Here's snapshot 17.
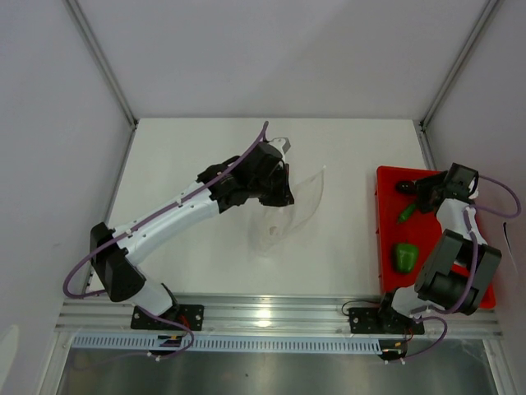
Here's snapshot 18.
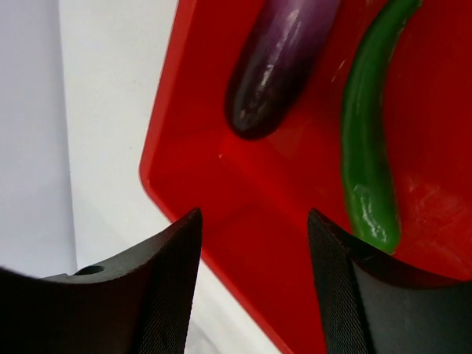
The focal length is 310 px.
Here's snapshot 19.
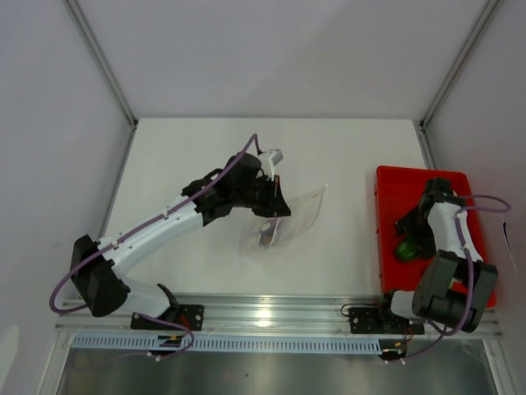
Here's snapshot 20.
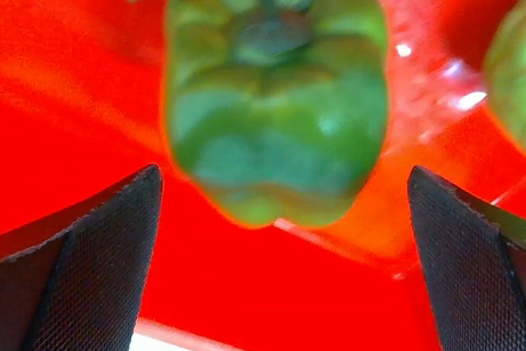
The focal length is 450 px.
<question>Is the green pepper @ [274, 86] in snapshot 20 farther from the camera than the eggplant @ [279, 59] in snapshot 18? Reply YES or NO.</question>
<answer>NO</answer>
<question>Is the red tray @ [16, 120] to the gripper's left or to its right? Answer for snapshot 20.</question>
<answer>left</answer>
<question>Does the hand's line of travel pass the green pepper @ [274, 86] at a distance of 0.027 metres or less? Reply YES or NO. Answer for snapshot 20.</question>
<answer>NO</answer>
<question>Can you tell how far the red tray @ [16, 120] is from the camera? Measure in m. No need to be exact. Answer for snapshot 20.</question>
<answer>about 0.18 metres</answer>
